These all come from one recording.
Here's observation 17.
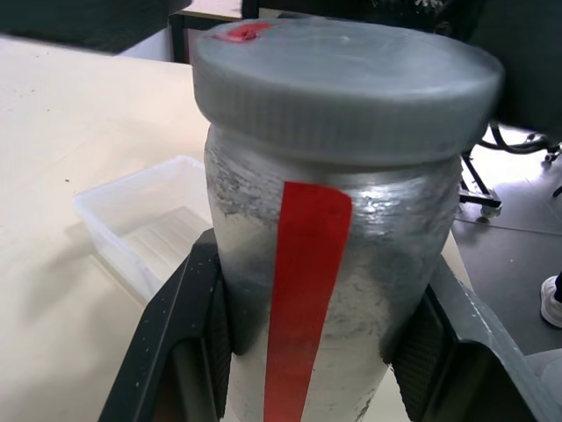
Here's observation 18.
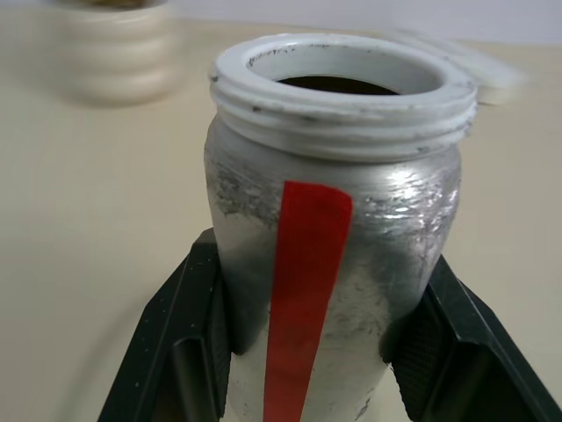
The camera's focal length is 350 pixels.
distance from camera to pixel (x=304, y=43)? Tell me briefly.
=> 0.066 metres, roughly.
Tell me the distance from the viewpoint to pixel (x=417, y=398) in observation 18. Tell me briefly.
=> It's 0.068 metres away.
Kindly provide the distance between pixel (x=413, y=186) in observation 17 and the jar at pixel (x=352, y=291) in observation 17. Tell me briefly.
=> Roughly 0.020 metres in a straight line.
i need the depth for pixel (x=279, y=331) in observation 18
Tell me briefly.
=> Its depth is about 0.064 metres.
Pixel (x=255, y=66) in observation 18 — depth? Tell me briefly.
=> Approximately 0.063 metres.
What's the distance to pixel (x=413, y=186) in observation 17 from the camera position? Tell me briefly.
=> I'd say 0.055 metres.
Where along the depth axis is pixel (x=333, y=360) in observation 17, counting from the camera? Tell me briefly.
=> Depth: 0.068 metres.
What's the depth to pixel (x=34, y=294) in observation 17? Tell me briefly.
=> The camera is 0.201 metres from pixel (x=34, y=294) in observation 17.
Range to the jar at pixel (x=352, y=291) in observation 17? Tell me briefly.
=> It's 0.059 metres away.
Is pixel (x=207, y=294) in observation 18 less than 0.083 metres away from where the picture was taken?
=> yes
